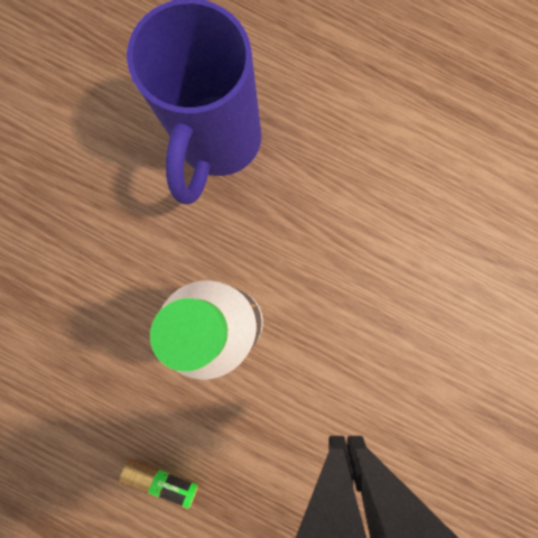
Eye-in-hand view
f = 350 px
Nearest to the fingers out of the mug @ x=195, y=74 and the battery @ x=158, y=483?
The battery
Estimate the straight-line distance from the gripper tips to the bottle @ x=205, y=330. [cm] No need to be exact.
9 cm
Lateral shift needed to align the end effector with the spot at x=513, y=138, in cm? No need to be exact.
15 cm to the right
The spot at x=513, y=138 — how far ahead of the fingertips along the approach axis, in cm? No need to be exact.
13 cm
